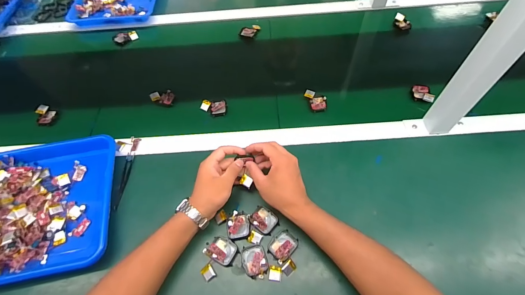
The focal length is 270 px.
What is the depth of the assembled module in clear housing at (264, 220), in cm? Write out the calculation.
Edge pixels: (254, 211), (274, 228)
Actual size ≈ 4.5 cm
Size in the image = √((274 − 254)² + (228 − 211)²) = 26 px
Depth = focal length × actual size / size in the image = 270 × 4.5 / 26 = 46.7 cm
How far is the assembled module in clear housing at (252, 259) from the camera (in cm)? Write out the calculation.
Edge pixels: (254, 244), (254, 278)
Actual size ≈ 5.4 cm
Size in the image = 278 − 244 = 34 px
Depth = focal length × actual size / size in the image = 270 × 5.4 / 34 = 42.9 cm
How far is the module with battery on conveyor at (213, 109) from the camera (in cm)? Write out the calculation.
Edge pixels: (199, 107), (226, 108)
Actual size ≈ 6.1 cm
Size in the image = √((226 − 199)² + (108 − 107)²) = 27 px
Depth = focal length × actual size / size in the image = 270 × 6.1 / 27 = 61.0 cm
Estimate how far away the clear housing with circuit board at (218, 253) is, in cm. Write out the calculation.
Edge pixels: (206, 243), (233, 258)
Actual size ≈ 5.1 cm
Size in the image = √((233 − 206)² + (258 − 243)²) = 31 px
Depth = focal length × actual size / size in the image = 270 × 5.1 / 31 = 44.4 cm
